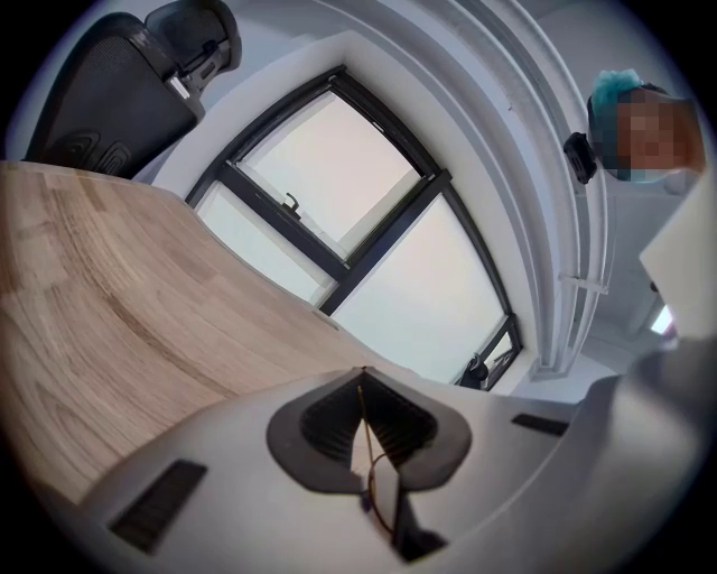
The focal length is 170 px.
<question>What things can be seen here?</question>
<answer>A chair, a wooden tabletop, windows, ceiling pipes, a person's blurred face, and a gripper.</answer>
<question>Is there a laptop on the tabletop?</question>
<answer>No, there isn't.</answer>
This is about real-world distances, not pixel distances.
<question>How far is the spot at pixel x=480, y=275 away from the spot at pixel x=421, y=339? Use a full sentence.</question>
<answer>A straight line from the spot at pixel x=480, y=275 to the spot at pixel x=421, y=339 would be 71.5 centimeters long.</answer>
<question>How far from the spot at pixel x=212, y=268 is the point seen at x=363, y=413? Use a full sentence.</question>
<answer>The spot at pixel x=212, y=268 lies at a distance from the point seen at x=363, y=413 of about 37.0 centimeters.</answer>
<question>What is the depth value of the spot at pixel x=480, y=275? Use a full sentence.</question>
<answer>The scene depth at the spot at pixel x=480, y=275 is 122.0 centimeters.</answer>
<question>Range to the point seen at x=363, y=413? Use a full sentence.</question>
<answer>In this image, the depth of the point seen at x=363, y=413 is roughly 8.9 centimeters.</answer>
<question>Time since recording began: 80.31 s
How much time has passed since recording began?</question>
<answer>80.31 s have passed since recording began.</answer>
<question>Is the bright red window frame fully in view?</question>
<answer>The window frame is black, not red.</answer>
